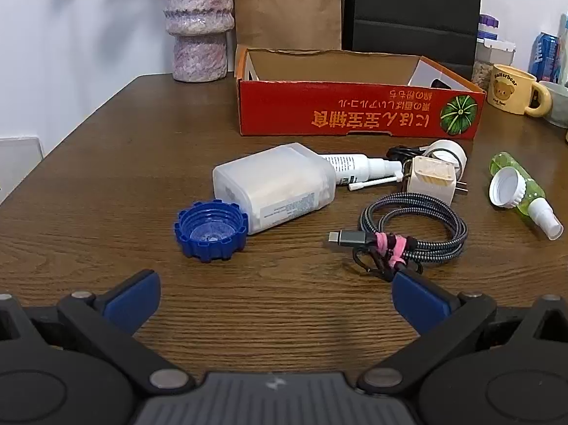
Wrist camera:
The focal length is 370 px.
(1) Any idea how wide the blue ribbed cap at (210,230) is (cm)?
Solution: 5.2
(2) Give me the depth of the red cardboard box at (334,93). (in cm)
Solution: 41.7
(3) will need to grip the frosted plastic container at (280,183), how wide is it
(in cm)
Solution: 8.8
